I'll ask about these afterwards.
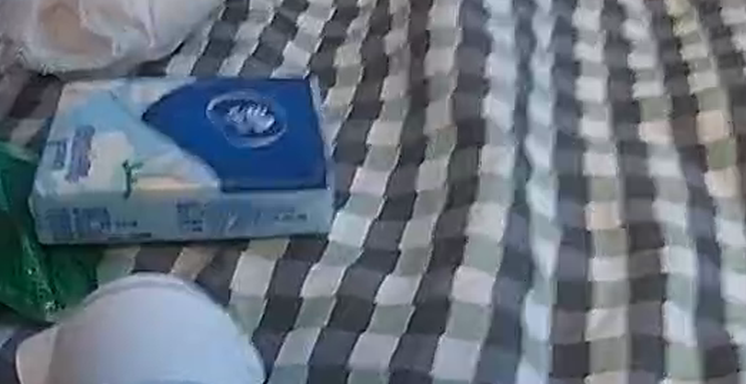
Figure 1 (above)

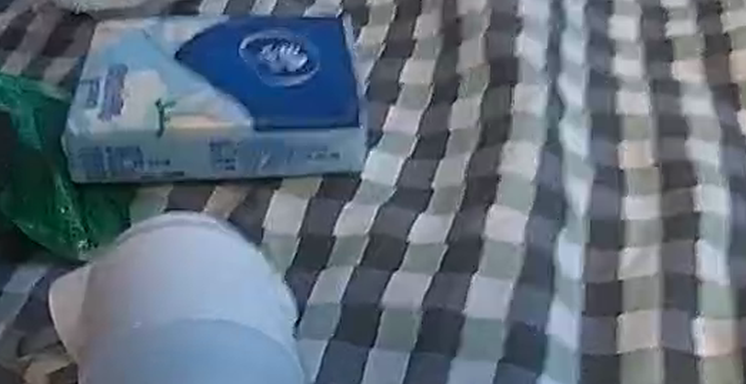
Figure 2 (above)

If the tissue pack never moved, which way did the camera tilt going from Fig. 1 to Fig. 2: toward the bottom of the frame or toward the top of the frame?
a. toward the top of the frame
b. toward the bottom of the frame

b.

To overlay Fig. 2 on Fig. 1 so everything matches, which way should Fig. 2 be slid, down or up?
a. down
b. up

a.

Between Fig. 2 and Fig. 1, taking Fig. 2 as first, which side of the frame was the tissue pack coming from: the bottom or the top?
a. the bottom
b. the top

b.

